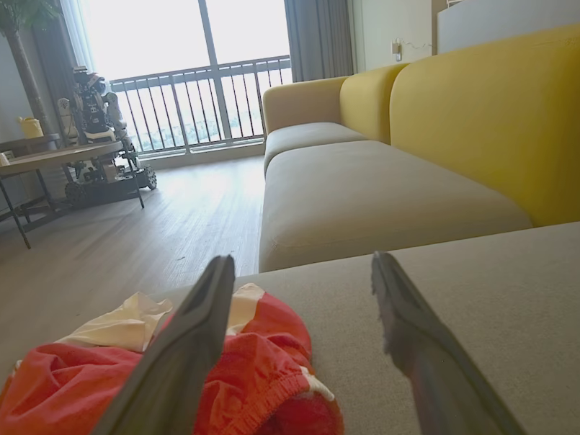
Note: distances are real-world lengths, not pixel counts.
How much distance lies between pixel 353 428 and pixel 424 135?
1.161 metres

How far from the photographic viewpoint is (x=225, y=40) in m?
3.523

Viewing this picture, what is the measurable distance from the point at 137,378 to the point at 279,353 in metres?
0.193

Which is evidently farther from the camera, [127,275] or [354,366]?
[127,275]

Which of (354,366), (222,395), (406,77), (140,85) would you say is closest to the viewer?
(222,395)

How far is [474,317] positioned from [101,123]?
279.8cm

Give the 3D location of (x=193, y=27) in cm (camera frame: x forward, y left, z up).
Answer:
(345.8, 96.5, 189.2)

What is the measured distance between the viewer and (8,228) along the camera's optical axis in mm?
2376

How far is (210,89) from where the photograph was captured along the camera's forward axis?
3.631 m

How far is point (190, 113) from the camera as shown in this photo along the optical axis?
12.114 feet

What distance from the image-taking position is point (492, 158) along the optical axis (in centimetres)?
85.1

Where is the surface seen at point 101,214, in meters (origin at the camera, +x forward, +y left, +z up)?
(2.390, 1.267, 0.023)

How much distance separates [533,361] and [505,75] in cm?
72.0

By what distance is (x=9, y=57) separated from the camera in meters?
2.722

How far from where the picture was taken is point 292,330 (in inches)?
13.64

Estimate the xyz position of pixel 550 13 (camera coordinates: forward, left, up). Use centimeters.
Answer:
(97.1, -76.4, 60.0)

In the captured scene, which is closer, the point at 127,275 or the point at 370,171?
the point at 370,171

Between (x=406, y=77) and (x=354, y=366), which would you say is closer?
(x=354, y=366)

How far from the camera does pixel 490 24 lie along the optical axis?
1274 mm

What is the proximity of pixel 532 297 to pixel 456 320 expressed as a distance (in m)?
0.091

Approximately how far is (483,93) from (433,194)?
307 millimetres

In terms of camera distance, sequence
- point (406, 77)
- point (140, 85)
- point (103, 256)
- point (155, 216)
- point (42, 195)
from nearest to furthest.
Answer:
point (406, 77) → point (103, 256) → point (155, 216) → point (42, 195) → point (140, 85)

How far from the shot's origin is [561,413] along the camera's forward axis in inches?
9.50
